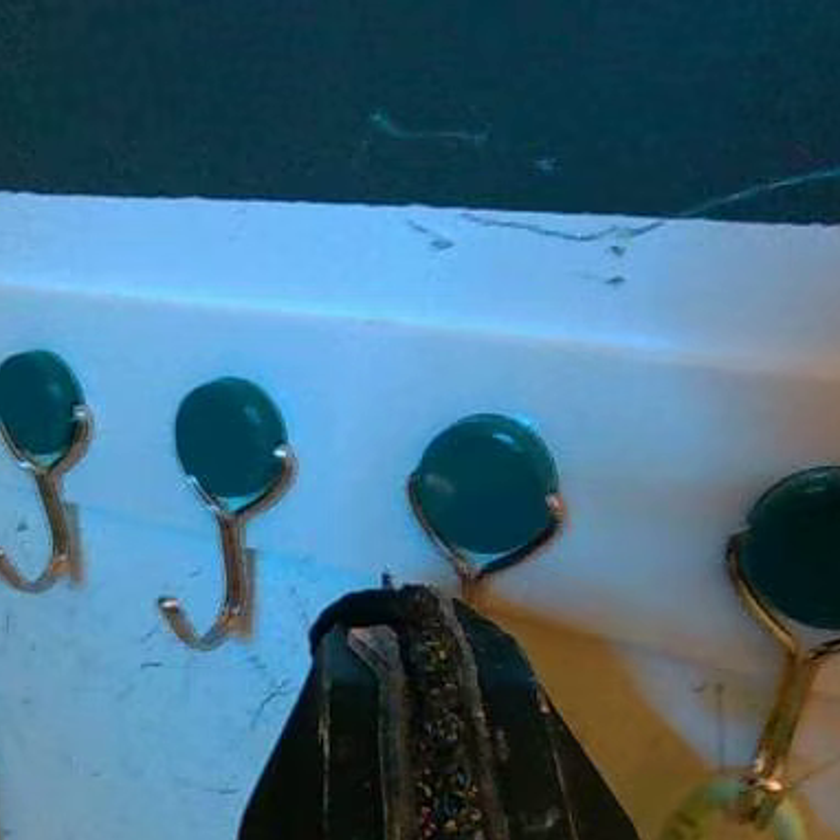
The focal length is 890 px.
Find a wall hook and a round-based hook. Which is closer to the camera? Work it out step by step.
Wall hook: at (231, 434), depth ≈ 14.3 cm
Round-based hook: at (484, 482), depth ≈ 12.2 cm
Compare the depths: 12.2 < 14.3
Closer to the camera: round-based hook
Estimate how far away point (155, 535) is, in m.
0.160
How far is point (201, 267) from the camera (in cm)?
14.0
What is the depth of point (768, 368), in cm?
10.4
